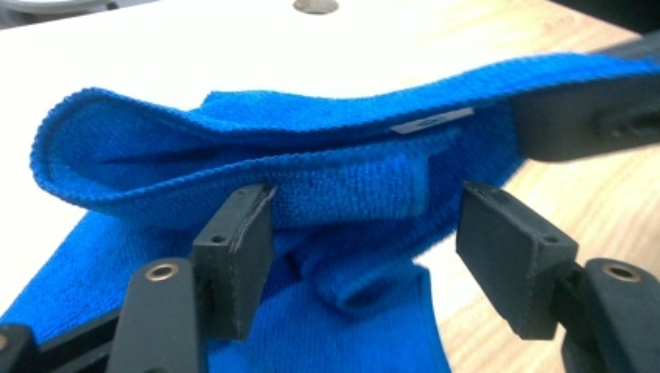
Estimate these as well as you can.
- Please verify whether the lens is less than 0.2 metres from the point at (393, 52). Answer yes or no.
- no
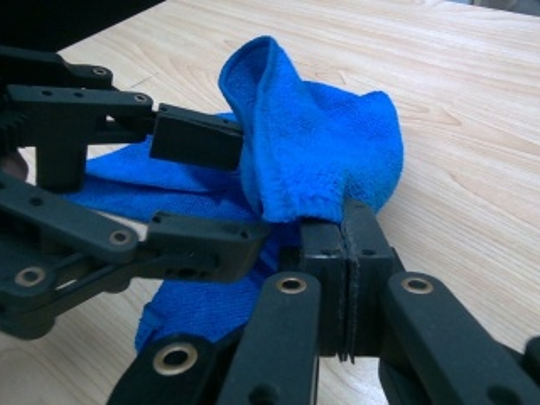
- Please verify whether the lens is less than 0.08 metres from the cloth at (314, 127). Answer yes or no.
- no
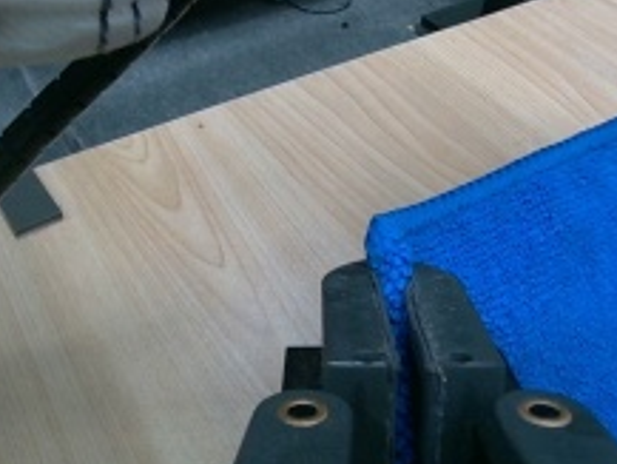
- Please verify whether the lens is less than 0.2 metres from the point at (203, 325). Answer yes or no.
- no
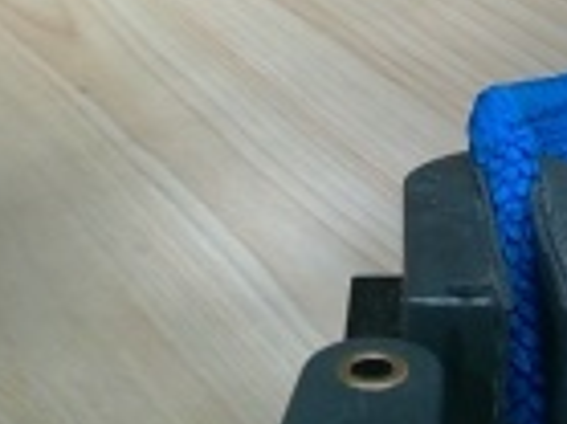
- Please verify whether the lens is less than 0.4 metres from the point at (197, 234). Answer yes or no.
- yes
